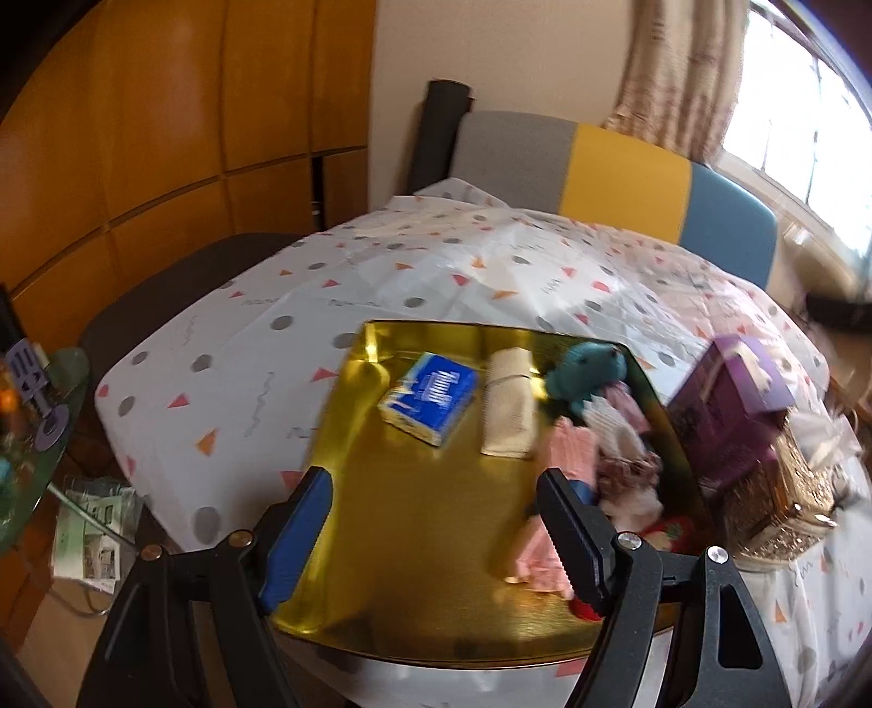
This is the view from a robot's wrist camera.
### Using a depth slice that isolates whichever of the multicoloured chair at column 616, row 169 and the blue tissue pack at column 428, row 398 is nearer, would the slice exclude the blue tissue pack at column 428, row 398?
No

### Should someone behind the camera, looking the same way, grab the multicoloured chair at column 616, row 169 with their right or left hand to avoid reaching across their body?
Right

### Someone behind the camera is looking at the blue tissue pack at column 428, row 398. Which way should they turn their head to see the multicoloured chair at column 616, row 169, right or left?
Right

